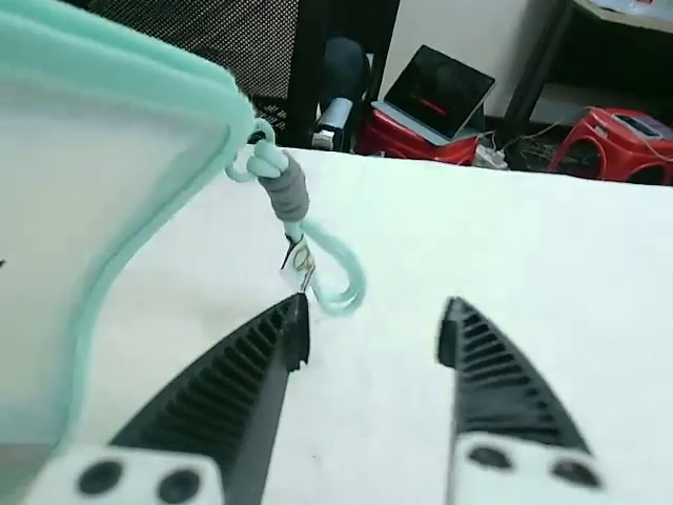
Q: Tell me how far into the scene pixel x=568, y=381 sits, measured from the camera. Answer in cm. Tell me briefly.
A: Seen from the camera, pixel x=568, y=381 lies at a depth of 31.1 cm.
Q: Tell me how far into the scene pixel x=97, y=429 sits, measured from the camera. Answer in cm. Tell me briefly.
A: Seen from the camera, pixel x=97, y=429 lies at a depth of 23.9 cm.
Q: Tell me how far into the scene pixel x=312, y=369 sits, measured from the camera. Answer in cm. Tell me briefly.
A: Seen from the camera, pixel x=312, y=369 lies at a depth of 28.9 cm.
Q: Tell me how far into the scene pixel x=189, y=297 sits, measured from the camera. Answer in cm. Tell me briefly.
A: Seen from the camera, pixel x=189, y=297 lies at a depth of 32.0 cm.
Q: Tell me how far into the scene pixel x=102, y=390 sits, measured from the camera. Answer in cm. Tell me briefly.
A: Seen from the camera, pixel x=102, y=390 lies at a depth of 25.7 cm.
